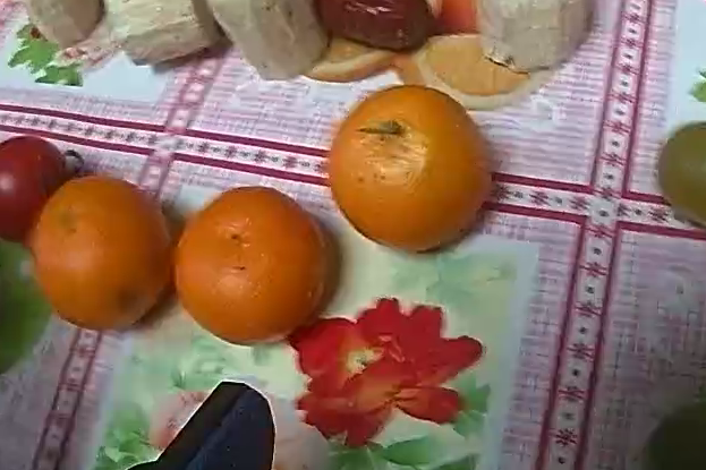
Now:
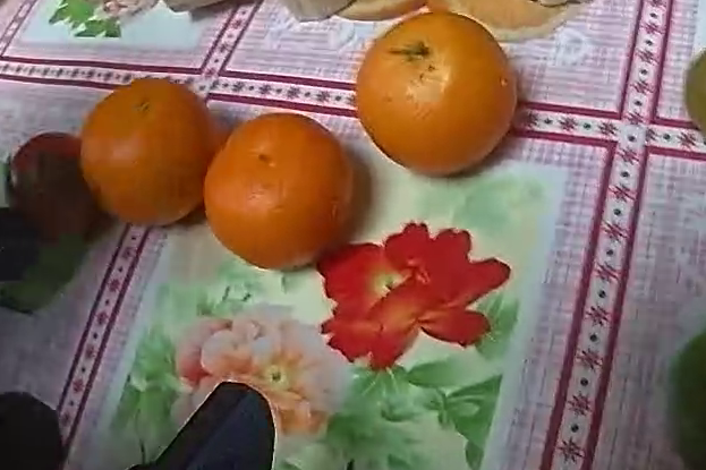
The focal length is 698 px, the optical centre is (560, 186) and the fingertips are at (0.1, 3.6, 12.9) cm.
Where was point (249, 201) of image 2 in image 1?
[221, 281]
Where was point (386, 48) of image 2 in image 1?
[358, 125]
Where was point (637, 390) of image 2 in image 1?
[612, 467]
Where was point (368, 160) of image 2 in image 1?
[339, 233]
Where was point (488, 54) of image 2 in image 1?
[461, 132]
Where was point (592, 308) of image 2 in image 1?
[566, 386]
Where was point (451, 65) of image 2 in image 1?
[424, 146]
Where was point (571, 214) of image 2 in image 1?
[543, 291]
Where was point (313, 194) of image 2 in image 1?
[285, 273]
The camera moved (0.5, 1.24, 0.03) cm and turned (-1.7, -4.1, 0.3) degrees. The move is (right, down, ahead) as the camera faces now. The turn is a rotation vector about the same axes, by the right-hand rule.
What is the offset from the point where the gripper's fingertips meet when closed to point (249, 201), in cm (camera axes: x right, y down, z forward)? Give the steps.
Match in image 1: (221, 281)
Lens distortion: too large to triangulate
Depth by eye ~ 13.2 cm
Right of the camera ~ -6.3 cm
Down from the camera ~ 0.3 cm
From the fingertips = (right, down, depth) - fingertips = (-6.3, 0.3, 13.2) - (0.1, 3.6, 12.9) = (-6.4, -3.3, 0.3) cm
Is that point where the fingertips would close? no
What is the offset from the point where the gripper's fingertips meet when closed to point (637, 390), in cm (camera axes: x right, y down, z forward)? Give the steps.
Match in image 1: (612, 467)
Lens distortion: too large to triangulate
Depth by eye ~ 13.2 cm
Right of the camera = (x - centre x) * depth / focal length = (637 - 560) * 13.2 / 698 = 1.5 cm
Down from the camera = (y - centre y) * depth / focal length = (390 - 186) * 13.2 / 698 = 3.9 cm
From the fingertips = (right, down, depth) - fingertips = (1.5, 3.9, 13.2) - (0.1, 3.6, 12.9) = (1.4, 0.3, 0.3) cm
Is that point where the fingertips would close? yes
